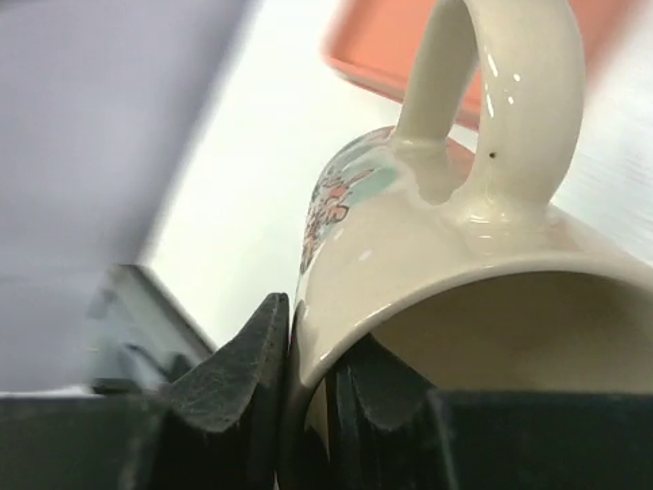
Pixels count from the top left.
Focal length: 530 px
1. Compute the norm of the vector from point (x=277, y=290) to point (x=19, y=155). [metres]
About 0.332m.
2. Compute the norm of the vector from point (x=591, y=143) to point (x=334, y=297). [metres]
About 0.334m.
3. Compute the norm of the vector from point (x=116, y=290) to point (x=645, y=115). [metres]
About 0.665m.
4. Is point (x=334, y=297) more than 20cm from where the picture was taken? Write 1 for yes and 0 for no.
0
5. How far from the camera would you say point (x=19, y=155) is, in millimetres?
About 589mm.
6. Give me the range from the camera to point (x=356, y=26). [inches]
About 19.8in.
